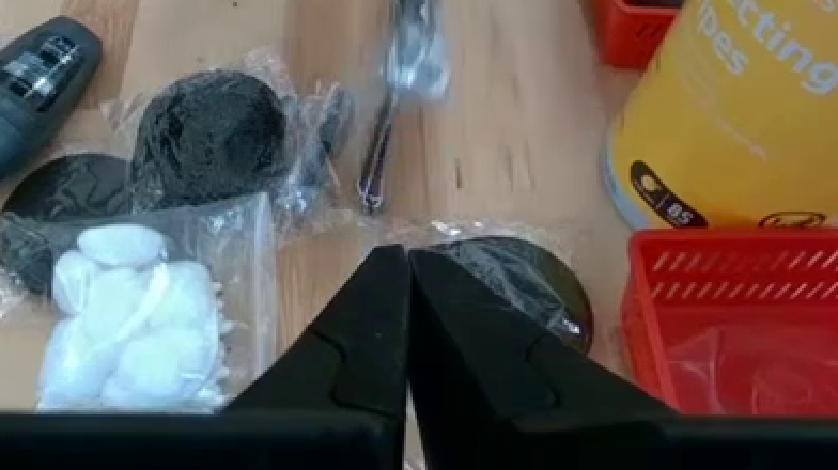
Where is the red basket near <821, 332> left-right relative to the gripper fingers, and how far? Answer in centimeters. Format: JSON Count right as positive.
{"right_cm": 20.2}

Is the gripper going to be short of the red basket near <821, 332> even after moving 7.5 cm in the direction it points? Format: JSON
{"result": true}

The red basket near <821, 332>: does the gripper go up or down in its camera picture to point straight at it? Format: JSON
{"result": "down"}

